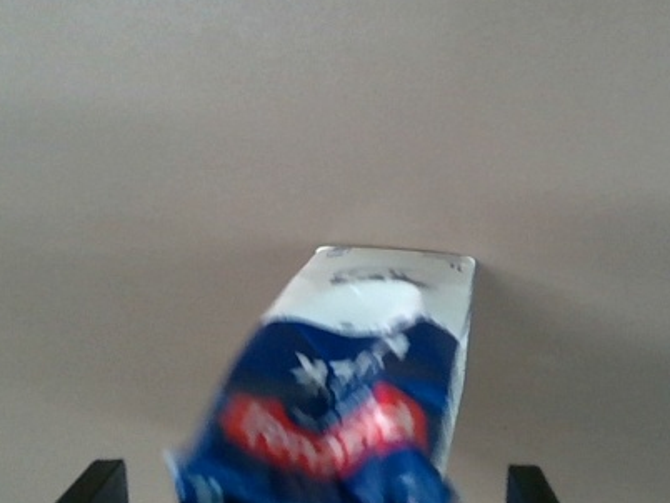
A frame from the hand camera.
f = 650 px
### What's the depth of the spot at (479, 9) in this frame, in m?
0.269

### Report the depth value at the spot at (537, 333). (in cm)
29.7

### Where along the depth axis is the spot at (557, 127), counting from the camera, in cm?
27.3

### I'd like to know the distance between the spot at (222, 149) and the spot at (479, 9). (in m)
0.133

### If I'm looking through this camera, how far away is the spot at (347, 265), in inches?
10.1

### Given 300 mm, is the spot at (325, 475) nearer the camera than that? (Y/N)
Y

